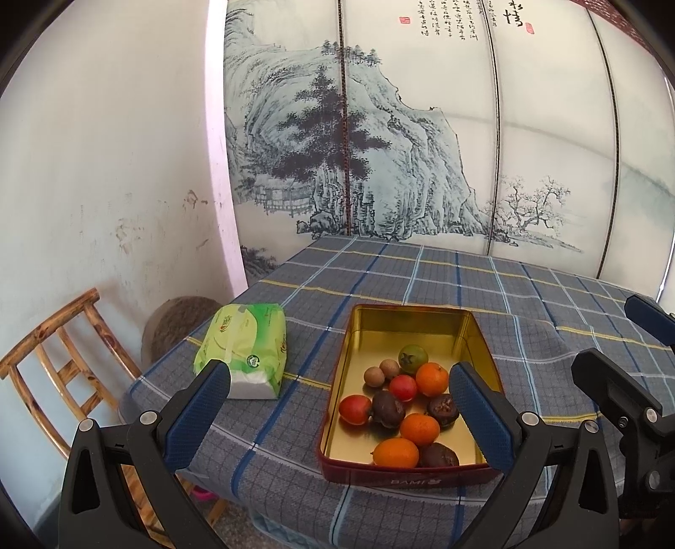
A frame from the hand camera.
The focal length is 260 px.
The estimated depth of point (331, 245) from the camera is 75 cm.
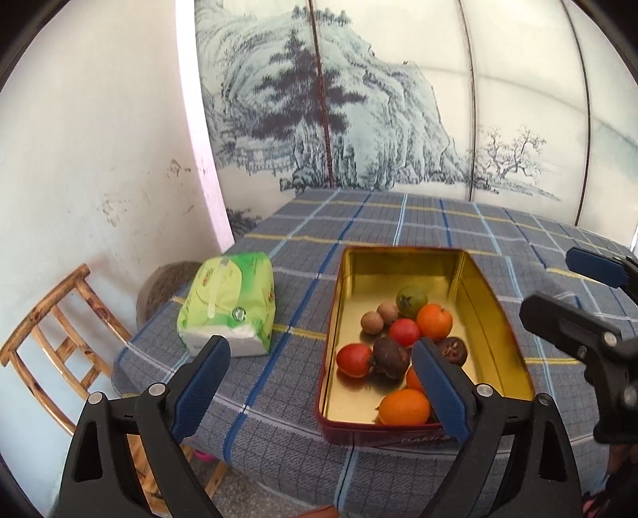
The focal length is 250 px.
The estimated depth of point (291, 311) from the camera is 30 cm.
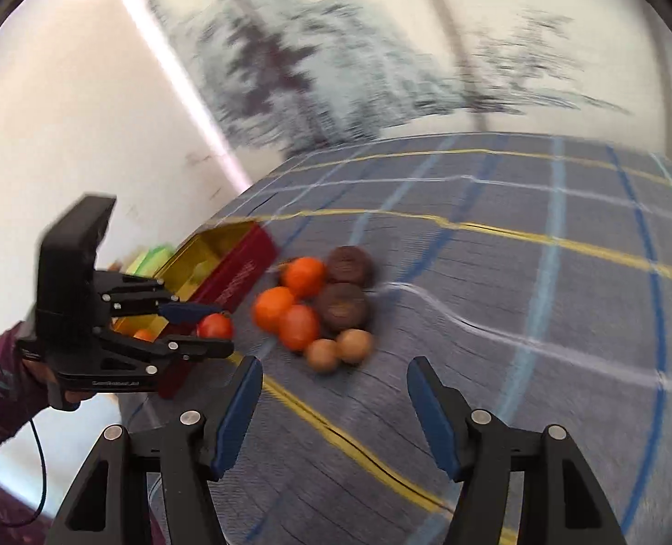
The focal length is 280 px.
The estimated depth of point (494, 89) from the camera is 46 cm.
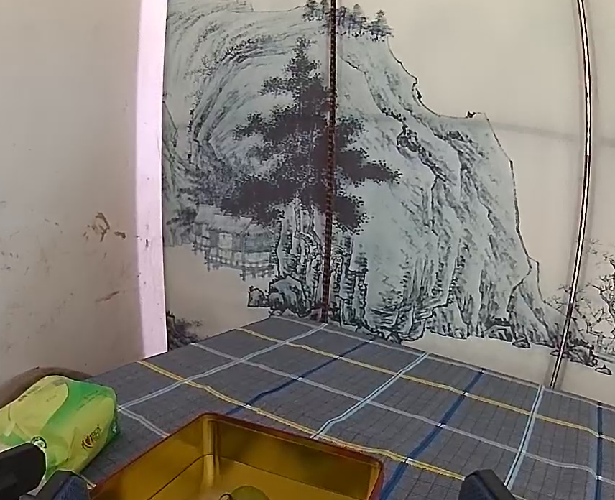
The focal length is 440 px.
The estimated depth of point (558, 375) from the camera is 71 cm.
